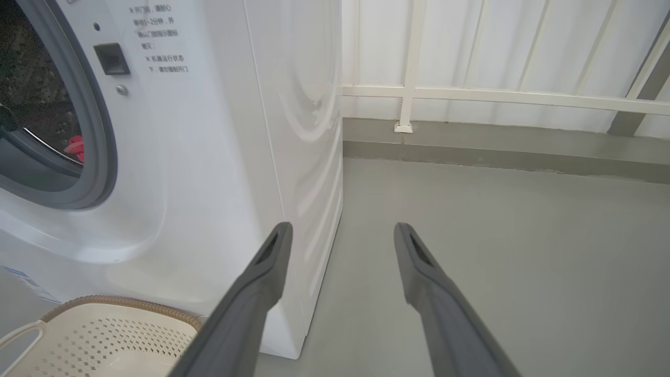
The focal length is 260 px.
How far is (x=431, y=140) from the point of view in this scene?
1024 mm

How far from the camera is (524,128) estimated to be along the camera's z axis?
110.5cm

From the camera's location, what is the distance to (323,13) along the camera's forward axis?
37.3cm

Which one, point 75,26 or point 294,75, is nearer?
point 75,26

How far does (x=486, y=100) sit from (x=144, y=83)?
1122 mm

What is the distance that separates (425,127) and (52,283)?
1.243 meters

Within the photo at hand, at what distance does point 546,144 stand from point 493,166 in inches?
9.09

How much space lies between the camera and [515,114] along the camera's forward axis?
109.8 cm

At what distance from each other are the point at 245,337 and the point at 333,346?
0.471 m

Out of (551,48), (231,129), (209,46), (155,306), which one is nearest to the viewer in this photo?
(209,46)

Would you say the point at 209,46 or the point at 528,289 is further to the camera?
the point at 528,289

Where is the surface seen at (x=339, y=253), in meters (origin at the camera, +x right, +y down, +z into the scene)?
(0.015, 0.114, 0.658)

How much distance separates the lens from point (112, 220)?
0.314 m

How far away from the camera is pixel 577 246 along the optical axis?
2.141 ft

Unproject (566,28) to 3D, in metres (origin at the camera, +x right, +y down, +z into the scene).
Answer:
(0.810, -0.629, 0.840)

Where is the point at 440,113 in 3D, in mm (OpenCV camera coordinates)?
(483, -431, 1156)

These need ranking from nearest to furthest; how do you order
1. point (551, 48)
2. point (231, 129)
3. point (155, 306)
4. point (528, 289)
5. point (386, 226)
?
point (231, 129) < point (155, 306) < point (528, 289) < point (386, 226) < point (551, 48)

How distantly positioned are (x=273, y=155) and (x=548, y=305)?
636 mm

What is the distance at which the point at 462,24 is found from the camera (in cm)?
91.7

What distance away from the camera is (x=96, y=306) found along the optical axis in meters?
0.402

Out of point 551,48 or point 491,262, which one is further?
point 551,48

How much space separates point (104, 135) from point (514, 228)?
87.7 centimetres

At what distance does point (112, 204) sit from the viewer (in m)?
0.296
